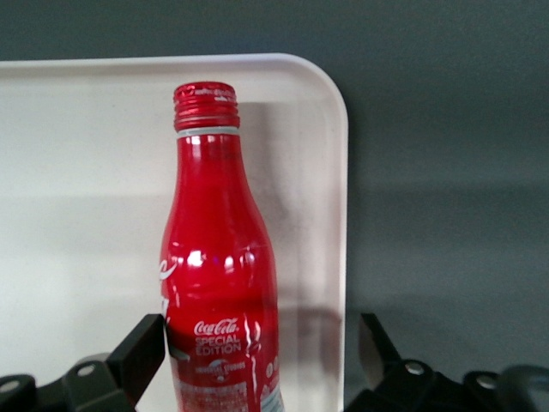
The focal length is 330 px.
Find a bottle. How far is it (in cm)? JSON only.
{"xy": [219, 258], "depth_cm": 12.7}
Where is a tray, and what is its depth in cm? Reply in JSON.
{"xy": [87, 172], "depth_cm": 18.1}
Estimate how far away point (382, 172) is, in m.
0.175
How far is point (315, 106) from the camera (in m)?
0.172
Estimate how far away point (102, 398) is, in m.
0.078
